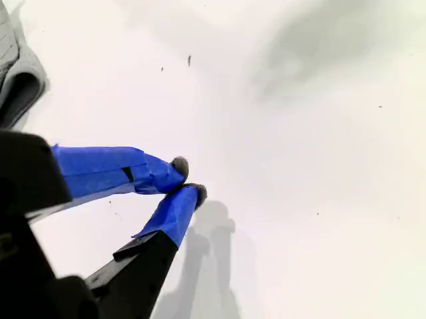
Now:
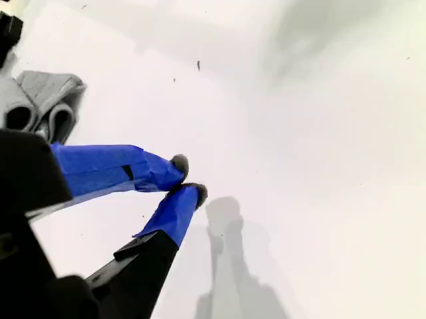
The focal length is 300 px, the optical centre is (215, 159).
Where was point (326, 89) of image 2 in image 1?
[303, 117]
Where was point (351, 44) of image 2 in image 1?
[333, 82]
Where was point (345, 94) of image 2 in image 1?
[318, 126]
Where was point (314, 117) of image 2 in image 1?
[288, 141]
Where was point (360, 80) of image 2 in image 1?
[333, 117]
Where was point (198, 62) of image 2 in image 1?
[189, 57]
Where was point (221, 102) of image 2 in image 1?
[206, 104]
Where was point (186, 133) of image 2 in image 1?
[166, 125]
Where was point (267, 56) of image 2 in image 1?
[257, 71]
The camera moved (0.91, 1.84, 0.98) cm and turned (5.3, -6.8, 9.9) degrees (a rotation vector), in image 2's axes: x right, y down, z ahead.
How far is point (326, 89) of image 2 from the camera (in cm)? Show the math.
Match in image 1: (303, 117)
Lens distortion: small
Without the rotation = (303, 117) rotated by (-5.3, 6.8, -9.9) degrees = (335, 126)
Disparity in y = 126 - 89 = 37 px
Pixels from centre = 126 - 159 = -33 px
Depth = (focal length * move down - pixels from centre * move ahead) / disparity = (300 * 1.84 - (-33) * 0.98) / 37 = (552 - (-32.34)) / 37 = 584.34 / 37 = 15.8 cm
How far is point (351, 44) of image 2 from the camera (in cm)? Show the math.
Match in image 1: (333, 82)
Lens distortion: small
Without the rotation = (333, 82) rotated by (-5.3, 6.8, -9.9) degrees = (359, 85)
Disparity in y = 85 - 44 = 41 px
Pixels from centre = 85 - 159 = -74 px
Depth = (focal length * move down - pixels from centre * move ahead) / disparity = (300 * 1.84 - (-74) * 0.98) / 41 = (552 - (-72.52)) / 41 = 624.52 / 41 = 15.2 cm
